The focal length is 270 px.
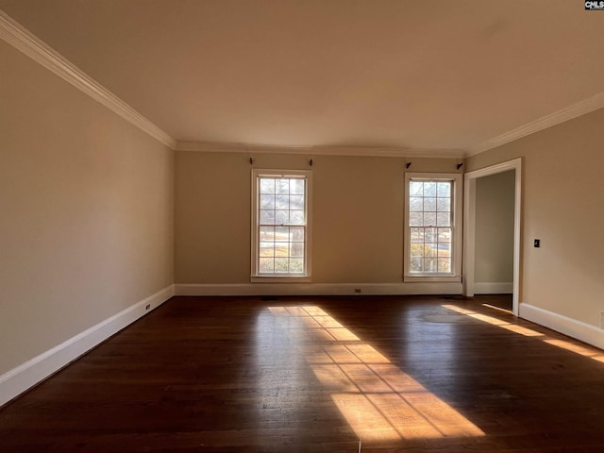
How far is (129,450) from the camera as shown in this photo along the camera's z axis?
149cm

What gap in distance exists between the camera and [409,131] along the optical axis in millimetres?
3914

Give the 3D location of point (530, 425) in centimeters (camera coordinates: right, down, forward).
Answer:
(147, 127, 171)

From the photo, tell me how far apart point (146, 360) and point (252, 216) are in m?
2.72

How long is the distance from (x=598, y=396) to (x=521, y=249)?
7.05 feet

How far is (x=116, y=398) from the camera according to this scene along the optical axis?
194cm

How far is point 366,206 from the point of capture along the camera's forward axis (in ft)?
16.0

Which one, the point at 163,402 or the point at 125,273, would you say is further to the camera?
the point at 125,273

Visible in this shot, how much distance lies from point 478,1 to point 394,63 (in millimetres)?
685

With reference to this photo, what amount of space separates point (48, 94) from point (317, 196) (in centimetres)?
357

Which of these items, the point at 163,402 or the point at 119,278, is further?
the point at 119,278

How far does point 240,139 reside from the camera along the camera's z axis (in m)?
4.35

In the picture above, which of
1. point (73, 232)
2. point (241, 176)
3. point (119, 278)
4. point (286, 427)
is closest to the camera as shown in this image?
point (286, 427)

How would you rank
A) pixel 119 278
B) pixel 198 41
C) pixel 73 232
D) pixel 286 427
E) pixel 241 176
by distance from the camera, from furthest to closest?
pixel 241 176, pixel 119 278, pixel 73 232, pixel 198 41, pixel 286 427

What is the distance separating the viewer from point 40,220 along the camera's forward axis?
2121 millimetres

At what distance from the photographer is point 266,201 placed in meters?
4.84

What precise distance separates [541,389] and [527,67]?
262 centimetres

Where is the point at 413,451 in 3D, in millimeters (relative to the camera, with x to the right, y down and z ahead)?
(629, 1265, 1503)

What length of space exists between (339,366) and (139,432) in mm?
1532

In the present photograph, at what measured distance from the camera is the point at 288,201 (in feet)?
16.0

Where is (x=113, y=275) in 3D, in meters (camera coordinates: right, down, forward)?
(-2.15, 0.56, 3.06)

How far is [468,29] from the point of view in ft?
5.98
